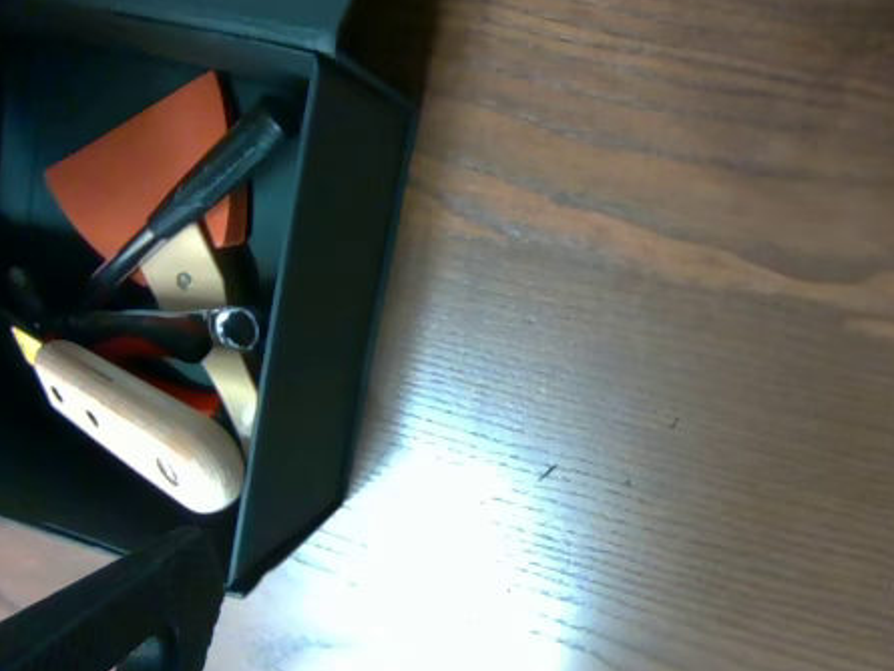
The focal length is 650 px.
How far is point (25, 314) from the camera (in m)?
0.277
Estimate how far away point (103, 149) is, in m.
0.284
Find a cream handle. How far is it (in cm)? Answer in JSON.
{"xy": [169, 442], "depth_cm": 21.7}
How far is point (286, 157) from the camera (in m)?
0.279
